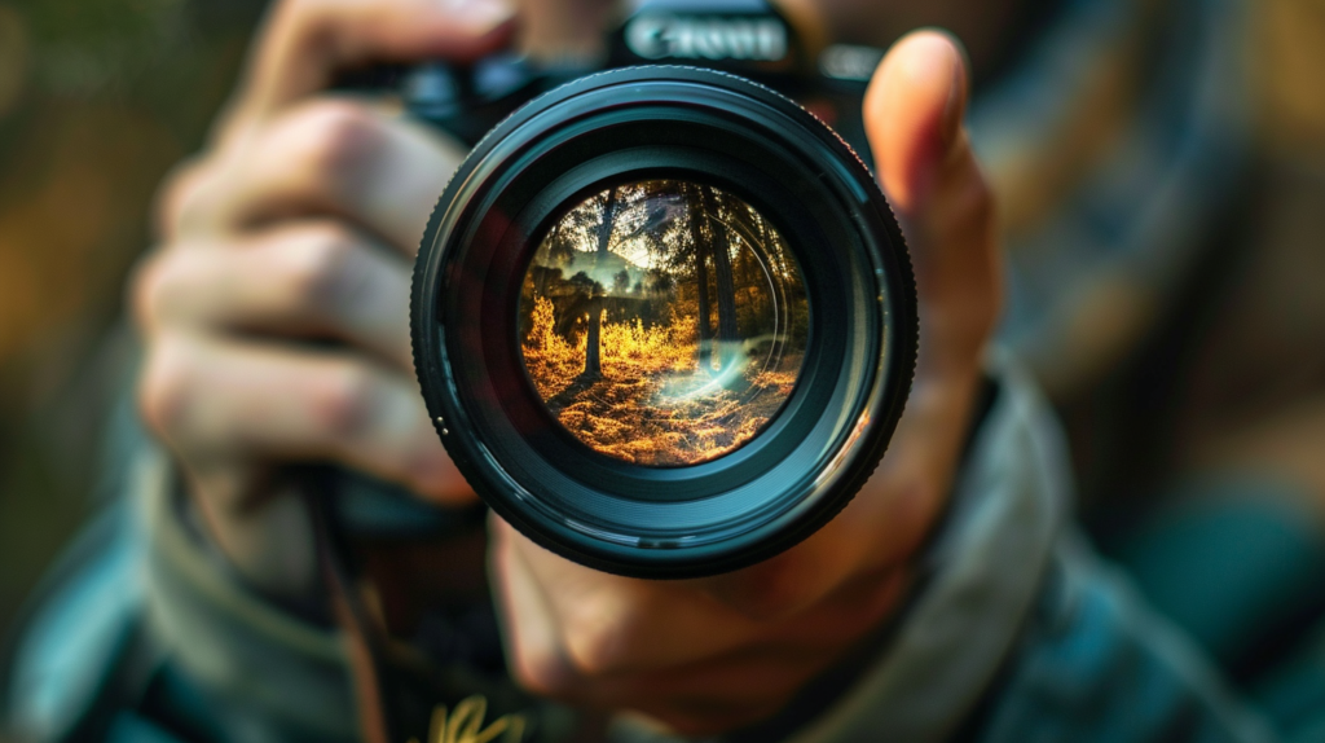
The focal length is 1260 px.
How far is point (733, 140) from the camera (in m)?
0.199
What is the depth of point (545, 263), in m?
0.205
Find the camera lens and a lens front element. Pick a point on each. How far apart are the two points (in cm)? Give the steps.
Camera lens: at (665, 321), depth ≈ 20.3 cm
Lens front element: at (663, 324), depth ≈ 20.3 cm
Difference in the image plane ≈ 0.1 cm
Depth difference = 20.3 - 20.3 = 0.0 cm
Straight-line distance = √(difference in the image plane² + depth difference²) = √(0.1² + 0.0²) = 0.1 cm
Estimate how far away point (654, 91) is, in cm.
19.6
